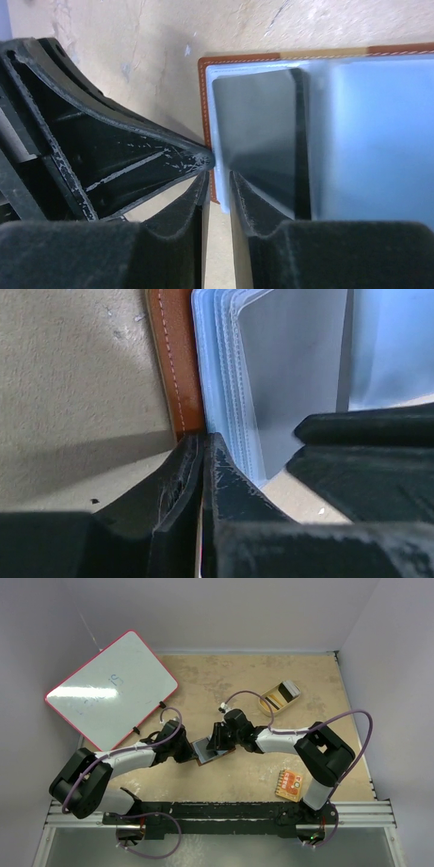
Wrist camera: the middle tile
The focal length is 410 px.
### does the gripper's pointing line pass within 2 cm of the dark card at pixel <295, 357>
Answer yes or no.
No

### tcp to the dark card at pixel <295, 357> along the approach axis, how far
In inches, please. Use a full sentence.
For the fingertips to be even with the dark card at pixel <295, 357>, the arm must advance 1 in.

